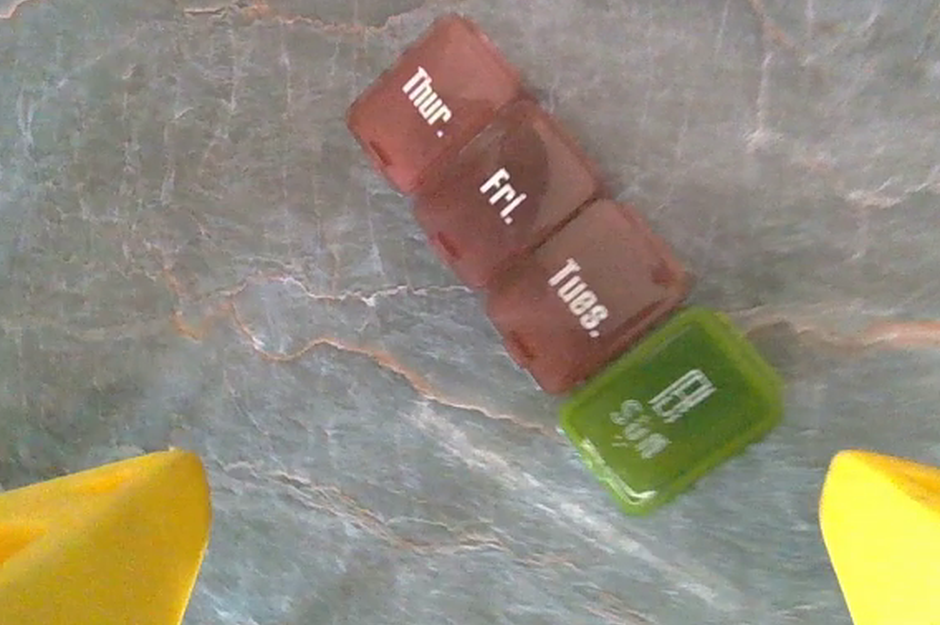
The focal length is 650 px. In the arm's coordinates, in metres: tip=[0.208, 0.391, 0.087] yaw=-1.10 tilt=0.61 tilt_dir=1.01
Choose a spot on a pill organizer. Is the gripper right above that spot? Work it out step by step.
Pill organizer: at (556, 281)
Going straight down, the gripper lands at: (587, 420)
Offset right in the picture ≈ -0.007 m
Offset up in the picture ≈ 0.029 m
Picture right, in the arm's axes = (cos(yaw), sin(yaw)) = (cos(-1.10), sin(-1.10)) = (0.454, -0.891)
Picture up, in the arm's axes = (-sin(yaw), cos(yaw)) = (0.891, 0.454)
Move = offset right · picture right + offset up · picture up = -0.007 · (0.454, -0.891) + 0.029 · (0.891, 0.454) = (0.023, 0.019) m
Goal = tip + move = (0.208, 0.391) + (0.023, 0.019) = (0.231, 0.410) m
Distance to move = √(0.023² + 0.019²) = 0.030 m
Lined up (within 0.02 m)? 0.030 ≥ 0.02, so no
